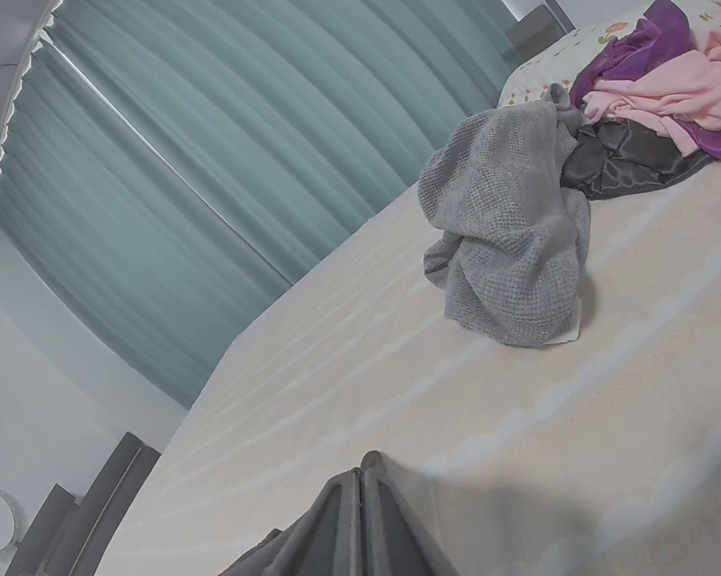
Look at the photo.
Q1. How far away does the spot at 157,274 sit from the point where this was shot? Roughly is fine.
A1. 62 inches

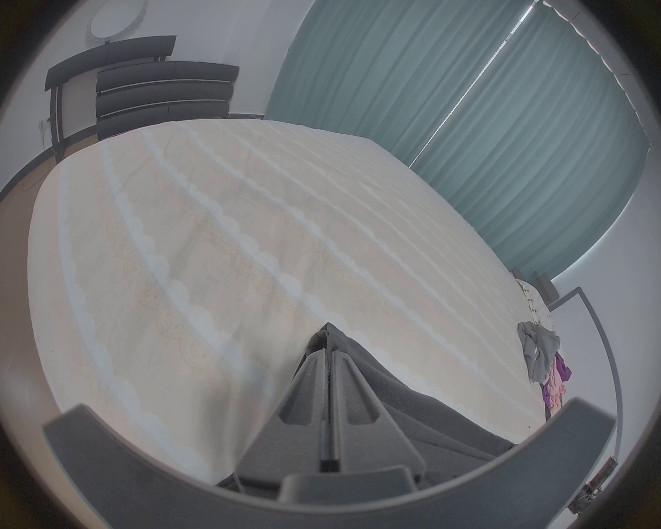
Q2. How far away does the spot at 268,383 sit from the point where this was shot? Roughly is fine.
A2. 4 inches

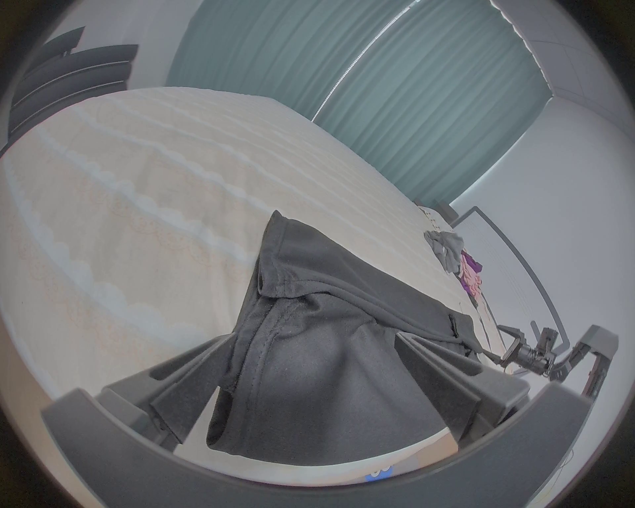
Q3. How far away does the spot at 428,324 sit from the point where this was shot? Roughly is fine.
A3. 10 inches

